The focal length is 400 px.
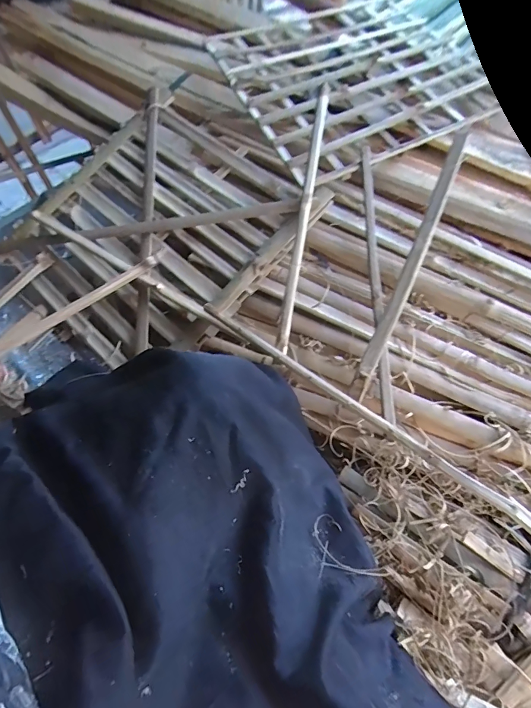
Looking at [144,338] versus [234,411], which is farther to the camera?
[144,338]

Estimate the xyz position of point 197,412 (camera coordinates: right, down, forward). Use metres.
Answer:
(-0.074, 0.064, 0.431)

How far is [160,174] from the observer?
845 millimetres

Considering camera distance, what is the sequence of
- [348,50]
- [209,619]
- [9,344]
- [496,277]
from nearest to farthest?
[209,619] → [9,344] → [496,277] → [348,50]

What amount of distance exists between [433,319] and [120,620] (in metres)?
0.582

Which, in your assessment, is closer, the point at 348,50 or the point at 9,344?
the point at 9,344

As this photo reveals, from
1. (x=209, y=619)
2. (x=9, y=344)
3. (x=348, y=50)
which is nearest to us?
(x=209, y=619)

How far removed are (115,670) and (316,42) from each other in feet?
4.331

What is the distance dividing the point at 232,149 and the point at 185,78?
13.88 inches

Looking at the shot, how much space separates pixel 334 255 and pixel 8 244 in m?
0.665

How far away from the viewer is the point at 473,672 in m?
0.447

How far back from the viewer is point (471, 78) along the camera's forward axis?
0.909m

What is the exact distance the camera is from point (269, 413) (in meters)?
0.500

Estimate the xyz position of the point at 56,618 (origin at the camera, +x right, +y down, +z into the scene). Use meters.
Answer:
(-0.181, 0.229, 0.344)

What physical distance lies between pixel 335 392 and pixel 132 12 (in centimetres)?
201.7

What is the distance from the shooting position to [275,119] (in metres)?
0.857

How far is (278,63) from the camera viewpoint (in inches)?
38.11

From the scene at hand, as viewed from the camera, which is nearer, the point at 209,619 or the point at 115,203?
the point at 209,619

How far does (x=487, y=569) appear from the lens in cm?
50.2

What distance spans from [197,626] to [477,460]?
1.376 feet

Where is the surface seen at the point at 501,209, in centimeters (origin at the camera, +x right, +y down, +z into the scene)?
(42.7, -26.1, 71.7)

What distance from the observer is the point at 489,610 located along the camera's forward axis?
0.480 m

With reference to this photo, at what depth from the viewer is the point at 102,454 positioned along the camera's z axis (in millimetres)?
420
